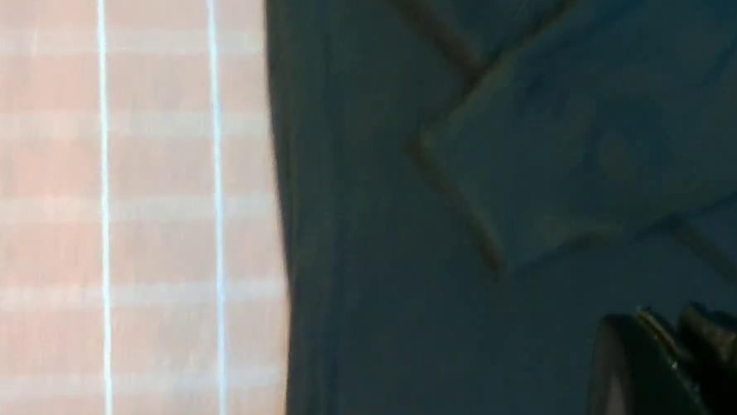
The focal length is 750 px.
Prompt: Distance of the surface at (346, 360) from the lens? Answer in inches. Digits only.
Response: 13.4

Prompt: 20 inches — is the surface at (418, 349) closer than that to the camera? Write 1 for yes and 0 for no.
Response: 1

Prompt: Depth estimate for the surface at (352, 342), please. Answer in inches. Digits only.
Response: 13.4

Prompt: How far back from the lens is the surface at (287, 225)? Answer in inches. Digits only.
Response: 13.4

